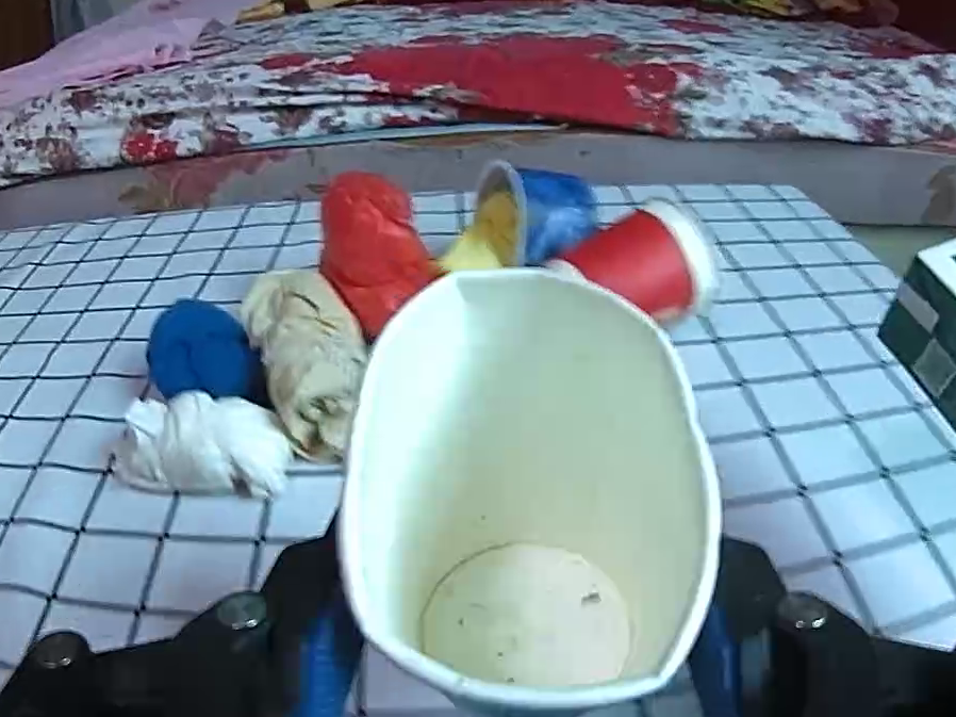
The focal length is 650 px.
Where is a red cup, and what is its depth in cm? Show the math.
Location: (641, 262)
Edges: (602, 228), (711, 289)
Apparent size = √((711 - 602)² + (289 - 228)²) = 125 px
Physical size ≈ 6.6 cm
Distance = focal length · physical size / apparent size = 650 · 6.6 / 125 = 34.3 cm
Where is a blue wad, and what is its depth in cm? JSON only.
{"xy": [204, 353], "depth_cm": 28.0}
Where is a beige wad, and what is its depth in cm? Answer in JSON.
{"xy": [311, 363], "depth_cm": 26.7}
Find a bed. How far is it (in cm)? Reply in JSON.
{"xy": [487, 76], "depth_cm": 58.9}
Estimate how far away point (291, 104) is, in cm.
56.0
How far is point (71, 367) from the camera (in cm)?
32.9
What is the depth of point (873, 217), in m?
0.67
